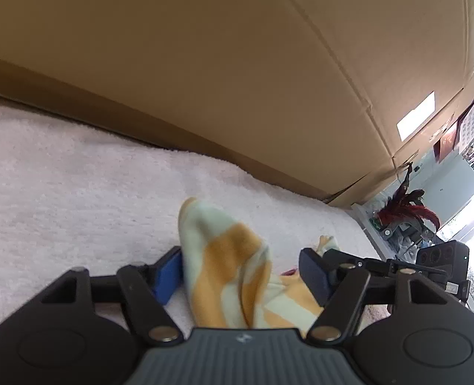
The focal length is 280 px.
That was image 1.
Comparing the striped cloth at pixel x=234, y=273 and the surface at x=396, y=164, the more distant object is the surface at x=396, y=164.
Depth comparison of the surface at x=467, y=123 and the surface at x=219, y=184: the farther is the surface at x=467, y=123.
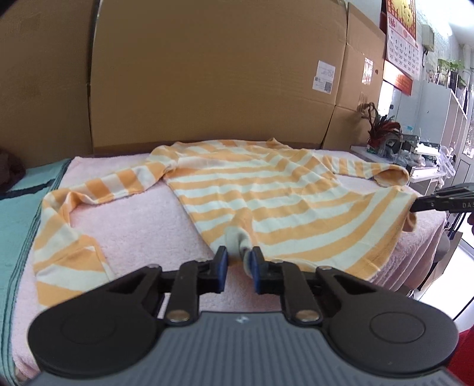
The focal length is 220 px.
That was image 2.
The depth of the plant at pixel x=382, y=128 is 26.9 inches.
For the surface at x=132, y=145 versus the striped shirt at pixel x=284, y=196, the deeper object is the surface at x=132, y=145.
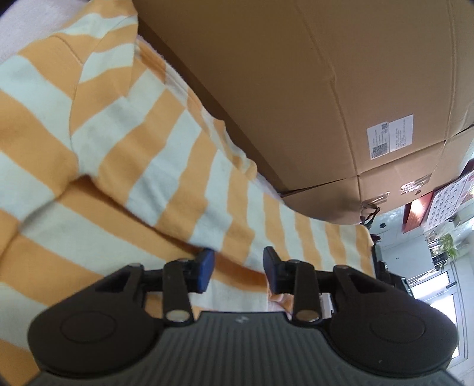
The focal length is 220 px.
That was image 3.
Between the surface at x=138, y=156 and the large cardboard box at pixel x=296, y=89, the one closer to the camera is the surface at x=138, y=156.
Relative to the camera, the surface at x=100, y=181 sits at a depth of 3.9 inches.
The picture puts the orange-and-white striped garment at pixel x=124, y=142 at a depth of 4.5 inches.
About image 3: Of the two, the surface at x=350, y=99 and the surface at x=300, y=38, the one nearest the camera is the surface at x=300, y=38.
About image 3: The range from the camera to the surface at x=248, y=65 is 8.4 inches.
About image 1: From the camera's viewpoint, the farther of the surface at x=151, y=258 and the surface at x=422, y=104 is the surface at x=422, y=104.
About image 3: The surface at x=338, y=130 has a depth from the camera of 11.4 inches.
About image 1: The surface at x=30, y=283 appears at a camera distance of 3.4 inches.
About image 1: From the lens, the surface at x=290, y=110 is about 10.3 inches away.
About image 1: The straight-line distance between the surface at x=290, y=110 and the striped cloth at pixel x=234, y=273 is 7.1 inches.
